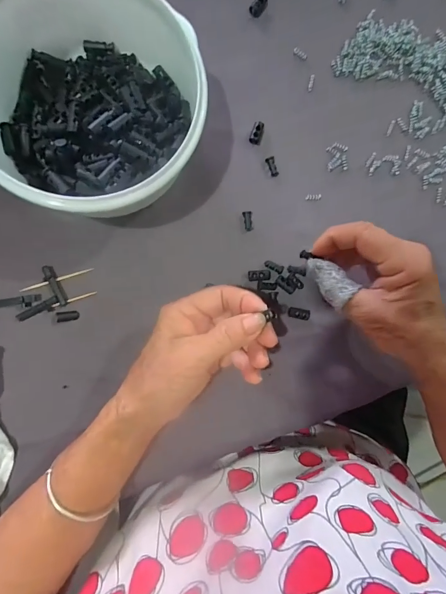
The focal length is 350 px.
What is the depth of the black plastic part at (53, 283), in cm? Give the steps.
Endpoints: (45, 265), (65, 305)
True size ~ 3.8 cm
Size in the image = sqrt((65 - 45)**2 + (305 - 265)**2) = 45 px
Distance from the camera = focal length * true size / size in the image = 350 * 3.8 / 45 = 29.6 cm
